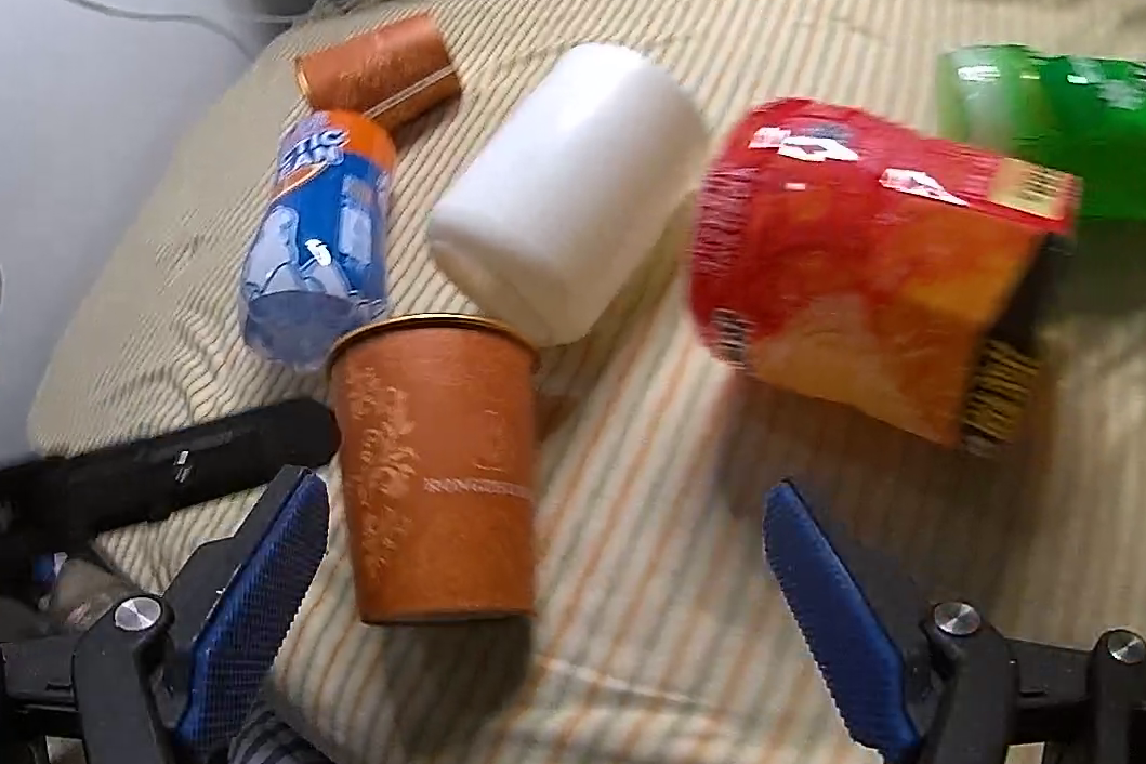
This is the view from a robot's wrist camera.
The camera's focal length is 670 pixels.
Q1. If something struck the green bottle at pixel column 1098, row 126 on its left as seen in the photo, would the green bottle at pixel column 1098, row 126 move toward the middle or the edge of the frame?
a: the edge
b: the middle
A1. a

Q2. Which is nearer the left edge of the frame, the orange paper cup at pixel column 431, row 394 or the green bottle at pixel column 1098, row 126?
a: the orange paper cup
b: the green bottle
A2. a

